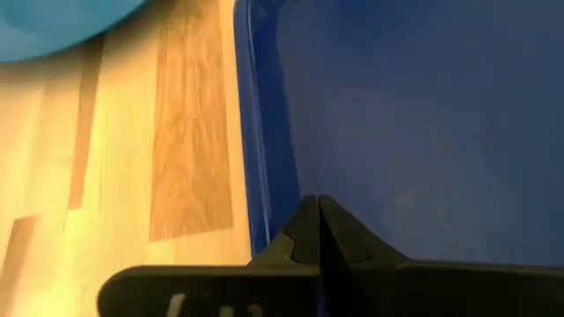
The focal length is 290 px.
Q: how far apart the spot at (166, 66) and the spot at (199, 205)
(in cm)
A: Roughly 8.8 centimetres.
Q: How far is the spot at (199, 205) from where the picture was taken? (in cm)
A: Roughly 13.7 centimetres.
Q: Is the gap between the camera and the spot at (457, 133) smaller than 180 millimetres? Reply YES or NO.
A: YES.
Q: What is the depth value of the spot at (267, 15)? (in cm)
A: Roughly 16.2 centimetres.
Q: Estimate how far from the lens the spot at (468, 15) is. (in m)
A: Roughly 0.144 metres.
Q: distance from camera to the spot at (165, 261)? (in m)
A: Roughly 0.131 metres.
